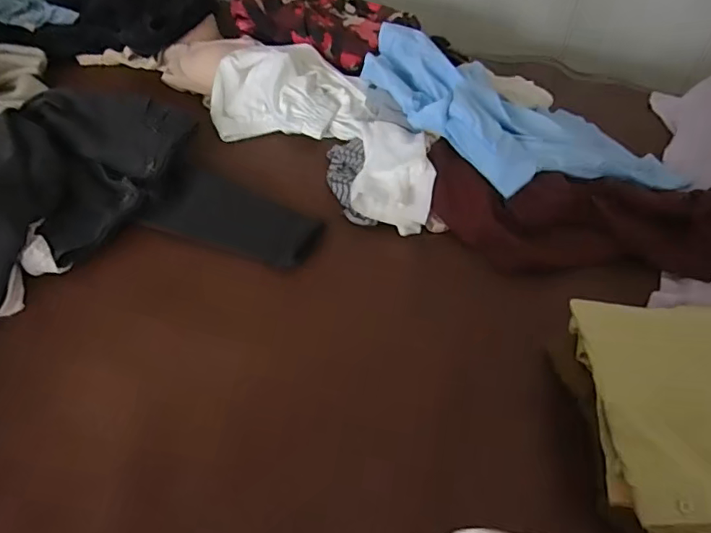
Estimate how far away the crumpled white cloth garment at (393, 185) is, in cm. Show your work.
Opposite edges: (400, 126), (400, 235)
Real size ≈ 16.9 cm
Size in the image = 235 - 126 = 109 px
Focal length ≈ 530 px
Depth = focal length * real size / size in the image = 530 * 16.9 / 109 = 82.2 cm
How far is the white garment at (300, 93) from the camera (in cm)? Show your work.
Opposite edges: (211, 93), (366, 90)
Real size ≈ 28.7 cm
Size in the image = sqrt((366 - 211)^2 + (93 - 90)^2) = 155 px
Depth = focal length * real size / size in the image = 530 * 28.7 / 155 = 98.1 cm
